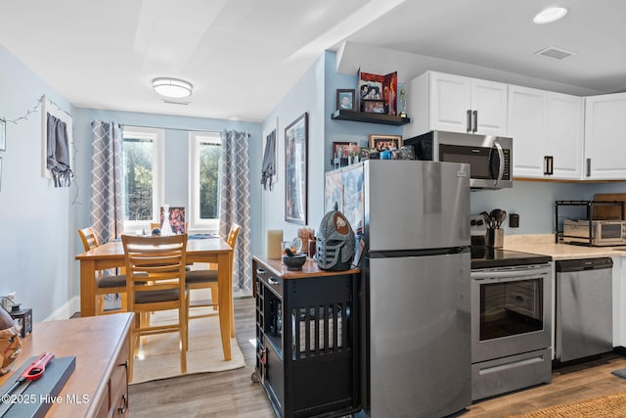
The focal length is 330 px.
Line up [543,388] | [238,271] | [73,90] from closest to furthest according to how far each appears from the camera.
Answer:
[543,388] < [73,90] < [238,271]

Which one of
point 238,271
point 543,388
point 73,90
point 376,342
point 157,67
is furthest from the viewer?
point 238,271

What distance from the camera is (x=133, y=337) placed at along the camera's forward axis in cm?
258

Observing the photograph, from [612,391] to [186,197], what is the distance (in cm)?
463

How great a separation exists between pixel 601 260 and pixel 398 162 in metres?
2.11

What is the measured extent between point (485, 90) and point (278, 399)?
272cm

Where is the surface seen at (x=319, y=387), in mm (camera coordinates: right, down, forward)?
(36, 1017, 1902)

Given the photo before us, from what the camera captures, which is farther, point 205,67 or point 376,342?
point 205,67

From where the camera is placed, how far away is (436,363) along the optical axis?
6.47 feet

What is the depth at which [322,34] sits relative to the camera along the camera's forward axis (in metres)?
2.34

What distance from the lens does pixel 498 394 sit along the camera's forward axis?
7.38 feet

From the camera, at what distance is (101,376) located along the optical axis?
87 cm

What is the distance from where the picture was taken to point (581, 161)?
3100mm

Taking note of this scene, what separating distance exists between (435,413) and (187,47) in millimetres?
3028

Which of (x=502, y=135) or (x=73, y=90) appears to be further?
(x=73, y=90)

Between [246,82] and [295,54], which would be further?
[246,82]

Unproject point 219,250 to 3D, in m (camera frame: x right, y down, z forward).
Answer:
(-0.80, 0.35, 2.87)

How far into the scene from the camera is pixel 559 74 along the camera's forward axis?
2984 mm

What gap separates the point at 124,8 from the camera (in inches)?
80.9

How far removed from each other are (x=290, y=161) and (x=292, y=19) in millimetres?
1422

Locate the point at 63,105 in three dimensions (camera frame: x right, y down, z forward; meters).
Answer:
(-2.80, -1.16, 3.73)

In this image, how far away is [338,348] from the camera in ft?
6.38

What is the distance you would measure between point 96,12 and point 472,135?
105 inches
